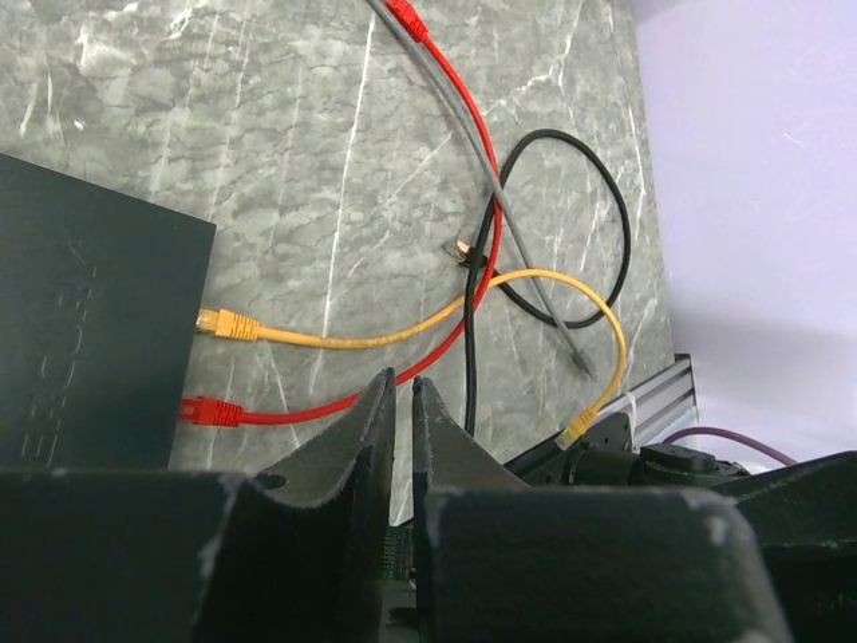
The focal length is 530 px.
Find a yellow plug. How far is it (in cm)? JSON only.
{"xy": [230, 324], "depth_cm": 26.0}
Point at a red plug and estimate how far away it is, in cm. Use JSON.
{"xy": [411, 19], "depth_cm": 34.6}
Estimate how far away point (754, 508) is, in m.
0.13
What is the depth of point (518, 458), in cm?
43.4
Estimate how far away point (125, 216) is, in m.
0.22
